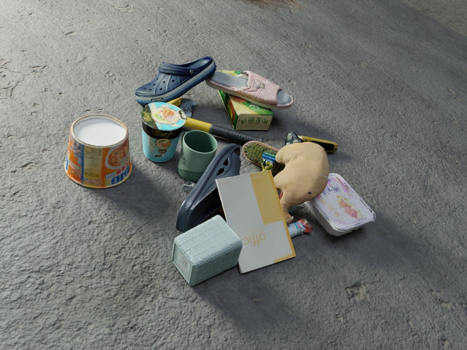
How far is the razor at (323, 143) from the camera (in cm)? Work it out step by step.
Opposite edges: (285, 138), (337, 148)
Real span across the view ~ 15.6 cm
Apparent span = sqrt((337 - 285)**2 + (148 - 138)**2) = 53 px
Focal length ~ 450 px
Distance from the camera = focal length * real span / apparent span = 450 * 15.6 / 53 = 132.5 cm
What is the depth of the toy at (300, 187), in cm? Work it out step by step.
Opposite edges: (290, 143), (289, 222)
Real span across the view ~ 19.0 cm
Apparent span = sqrt((290 - 289)**2 + (222 - 143)**2) = 79 px
Distance from the camera = focal length * real span / apparent span = 450 * 19.0 / 79 = 108.2 cm
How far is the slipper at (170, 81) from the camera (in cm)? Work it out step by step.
Opposite edges: (139, 103), (210, 56)
Real span across the view ~ 24.1 cm
Apparent span = sqrt((210 - 139)**2 + (103 - 56)**2) = 85 px
Distance from the camera = focal length * real span / apparent span = 450 * 24.1 / 85 = 127.6 cm
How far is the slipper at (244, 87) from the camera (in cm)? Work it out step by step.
Opposite edges: (213, 73), (293, 102)
Real span across the view ~ 25.1 cm
Apparent span = sqrt((293 - 213)**2 + (102 - 73)**2) = 85 px
Distance from the camera = focal length * real span / apparent span = 450 * 25.1 / 85 = 132.9 cm
